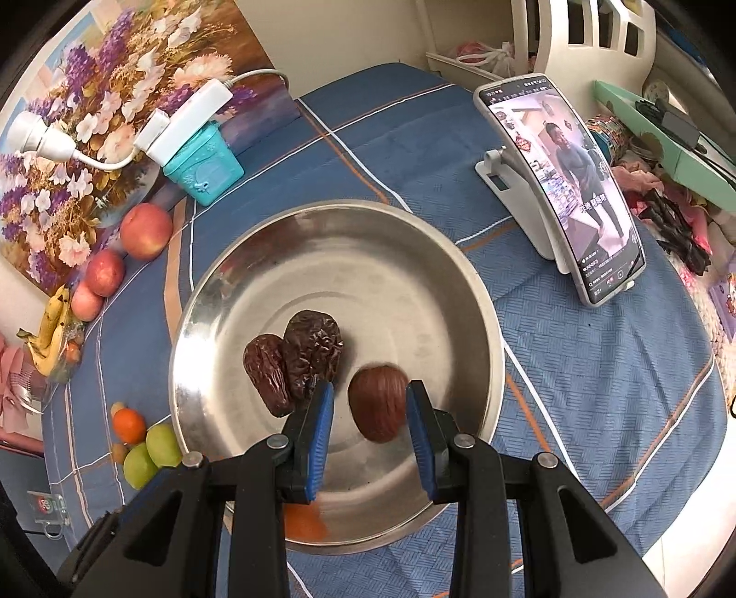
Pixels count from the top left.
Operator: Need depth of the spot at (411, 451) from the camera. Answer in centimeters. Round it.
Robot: Approximately 15 cm.
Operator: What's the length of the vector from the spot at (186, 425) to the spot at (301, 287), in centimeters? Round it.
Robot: Roughly 14 cm.
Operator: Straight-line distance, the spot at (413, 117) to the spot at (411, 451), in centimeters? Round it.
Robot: Close to 32 cm.
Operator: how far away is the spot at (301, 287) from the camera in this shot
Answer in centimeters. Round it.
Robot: It's 21 cm away.
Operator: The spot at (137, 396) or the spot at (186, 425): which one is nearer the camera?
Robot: The spot at (186, 425) is nearer the lens.
